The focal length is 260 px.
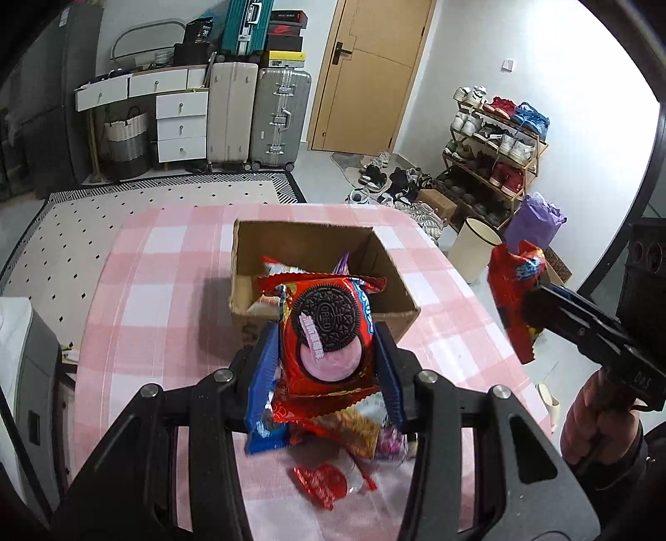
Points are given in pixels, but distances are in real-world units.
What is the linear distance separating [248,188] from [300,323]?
150.8 centimetres

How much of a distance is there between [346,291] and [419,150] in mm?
2595

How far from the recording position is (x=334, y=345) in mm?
112

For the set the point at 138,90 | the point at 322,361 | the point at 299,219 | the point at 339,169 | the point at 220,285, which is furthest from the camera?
the point at 339,169

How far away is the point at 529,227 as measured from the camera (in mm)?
1111

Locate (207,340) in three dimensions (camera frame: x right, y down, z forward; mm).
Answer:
(-154, 104, 296)

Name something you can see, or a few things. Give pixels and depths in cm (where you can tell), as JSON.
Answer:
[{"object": "open cardboard box", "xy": [400, 283], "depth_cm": 30.2}, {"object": "cream bin", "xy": [475, 246], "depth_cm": 110.2}, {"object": "shoe rack", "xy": [495, 154]}, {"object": "table", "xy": [167, 258], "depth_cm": 38.0}]

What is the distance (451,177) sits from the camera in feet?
5.613

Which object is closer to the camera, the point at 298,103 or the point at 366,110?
the point at 298,103

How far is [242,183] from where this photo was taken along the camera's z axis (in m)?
1.514

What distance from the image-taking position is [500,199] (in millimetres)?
1459

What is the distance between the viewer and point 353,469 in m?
0.196

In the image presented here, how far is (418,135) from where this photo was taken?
225.5cm

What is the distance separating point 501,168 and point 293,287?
1.679 m

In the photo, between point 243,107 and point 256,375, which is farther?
point 243,107

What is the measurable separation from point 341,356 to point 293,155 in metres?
1.822

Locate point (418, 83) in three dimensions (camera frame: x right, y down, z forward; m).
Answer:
(0.953, -1.835, 2.058)

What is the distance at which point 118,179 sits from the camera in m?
1.290
